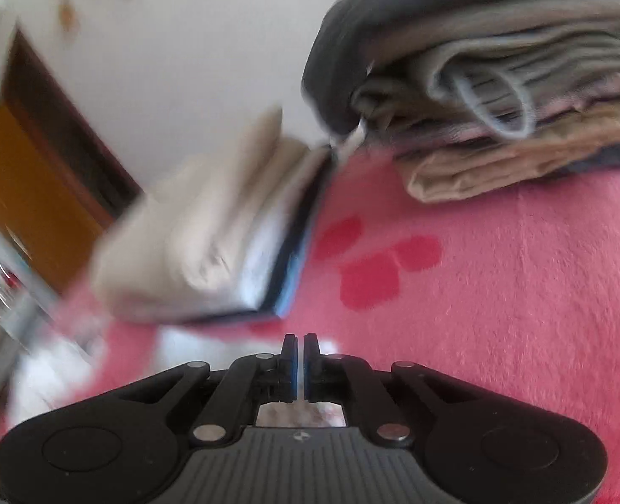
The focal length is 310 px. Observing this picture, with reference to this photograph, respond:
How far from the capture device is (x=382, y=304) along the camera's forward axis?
168 mm

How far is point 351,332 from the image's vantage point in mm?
167

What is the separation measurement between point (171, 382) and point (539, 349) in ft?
0.44

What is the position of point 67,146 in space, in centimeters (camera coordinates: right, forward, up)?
(-189.2, 181.4, 86.3)

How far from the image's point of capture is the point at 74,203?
69.93 inches

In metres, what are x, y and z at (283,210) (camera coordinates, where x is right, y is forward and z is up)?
(-0.023, 0.269, 0.035)

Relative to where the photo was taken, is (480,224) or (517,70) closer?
(517,70)

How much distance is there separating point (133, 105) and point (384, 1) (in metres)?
1.53

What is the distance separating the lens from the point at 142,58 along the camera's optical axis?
101.4cm

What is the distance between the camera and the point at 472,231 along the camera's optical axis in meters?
0.17

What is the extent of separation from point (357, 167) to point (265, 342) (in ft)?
0.63

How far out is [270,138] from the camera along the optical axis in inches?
11.65

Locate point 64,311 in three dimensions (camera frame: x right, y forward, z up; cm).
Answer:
(-67.0, 65.0, -15.4)

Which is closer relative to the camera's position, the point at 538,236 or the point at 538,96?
the point at 538,96

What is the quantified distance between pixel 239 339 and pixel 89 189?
8.187ft

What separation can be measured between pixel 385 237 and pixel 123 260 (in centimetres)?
21.4

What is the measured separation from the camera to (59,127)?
5.591 ft

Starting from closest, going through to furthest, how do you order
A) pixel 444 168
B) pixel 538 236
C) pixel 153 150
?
pixel 538 236 < pixel 444 168 < pixel 153 150

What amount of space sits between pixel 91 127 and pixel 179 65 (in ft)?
2.48

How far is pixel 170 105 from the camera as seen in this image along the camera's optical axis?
46.51 inches

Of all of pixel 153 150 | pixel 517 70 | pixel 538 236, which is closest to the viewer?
pixel 517 70

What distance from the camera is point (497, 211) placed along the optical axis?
0.543 feet

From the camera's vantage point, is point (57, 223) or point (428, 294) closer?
point (428, 294)
